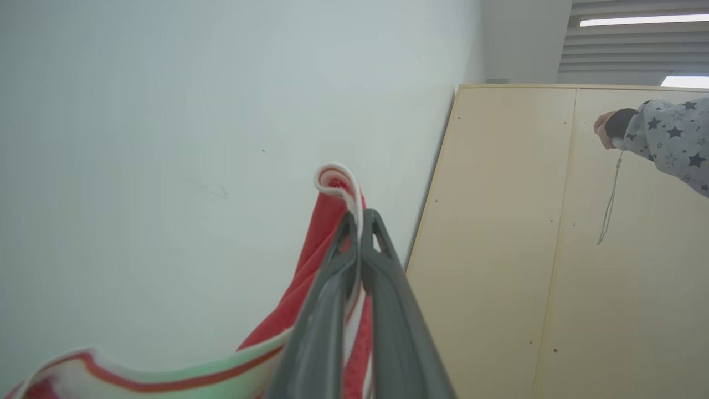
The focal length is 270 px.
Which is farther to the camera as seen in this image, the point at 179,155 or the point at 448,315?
the point at 448,315

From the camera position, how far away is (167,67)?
10.47 inches

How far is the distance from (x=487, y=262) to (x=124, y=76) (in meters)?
0.89

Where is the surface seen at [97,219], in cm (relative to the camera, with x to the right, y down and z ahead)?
(-23.6, 0.8, 23.8)

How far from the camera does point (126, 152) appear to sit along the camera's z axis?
0.25 meters

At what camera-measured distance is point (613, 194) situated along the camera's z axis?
29.75 inches

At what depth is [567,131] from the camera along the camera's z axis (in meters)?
0.88

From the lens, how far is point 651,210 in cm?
71.6

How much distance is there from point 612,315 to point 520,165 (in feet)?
1.62

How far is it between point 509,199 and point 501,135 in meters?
0.26

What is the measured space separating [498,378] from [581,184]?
24.66 inches

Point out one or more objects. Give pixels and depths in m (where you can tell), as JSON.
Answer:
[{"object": "star-patterned sleeve", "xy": [670, 139]}, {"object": "beige cabinet", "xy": [554, 250], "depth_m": 0.759}]

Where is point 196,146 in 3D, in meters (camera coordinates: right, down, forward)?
(-0.180, -0.075, 0.305)

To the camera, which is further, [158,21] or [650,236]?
[650,236]

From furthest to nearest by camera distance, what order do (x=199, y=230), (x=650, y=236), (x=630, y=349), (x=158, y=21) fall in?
(x=650, y=236), (x=630, y=349), (x=199, y=230), (x=158, y=21)

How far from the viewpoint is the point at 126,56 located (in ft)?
0.78

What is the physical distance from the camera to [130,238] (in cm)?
26.2

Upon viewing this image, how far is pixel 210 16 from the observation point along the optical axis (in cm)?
29.1
